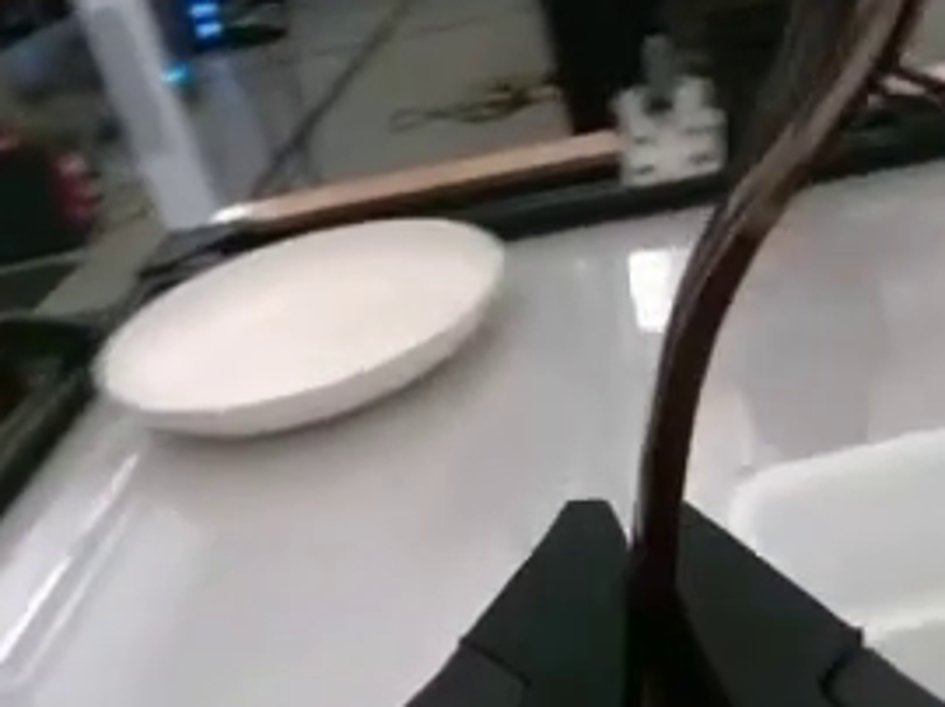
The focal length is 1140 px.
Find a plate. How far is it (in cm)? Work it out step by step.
Position in the image: (302, 320)
Edge pixels: (102, 393), (504, 270)
Apparent span = √((504 - 102)² + (393 - 270)²) = 420 px
Real span ≈ 19.3 cm
Distance = focal length × real span / apparent span = 1140 × 19.3 / 420 = 52.4 cm
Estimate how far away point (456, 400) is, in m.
0.494
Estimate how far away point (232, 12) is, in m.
1.221
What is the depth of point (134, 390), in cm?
51.5
